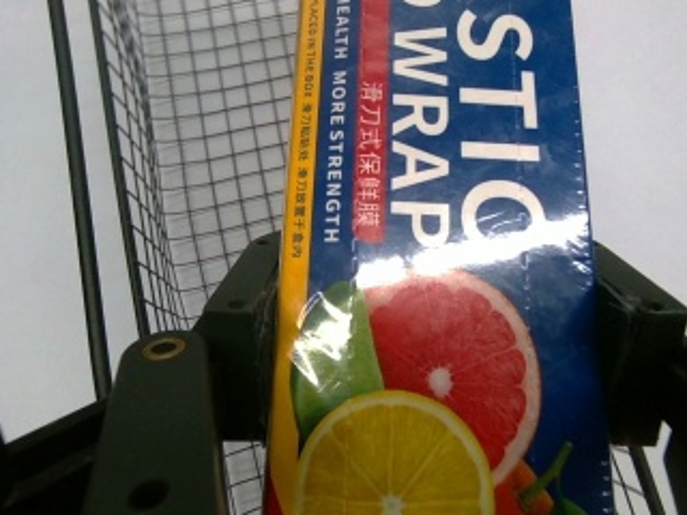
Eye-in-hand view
1. Find the depth of pixel (x=149, y=20).
approximately 274 mm
2. Find the depth of pixel (x=273, y=443).
approximately 74 mm
3. Find the depth of pixel (x=351, y=464).
approximately 71 mm
4. Find the depth of pixel (x=368, y=385).
approximately 74 mm
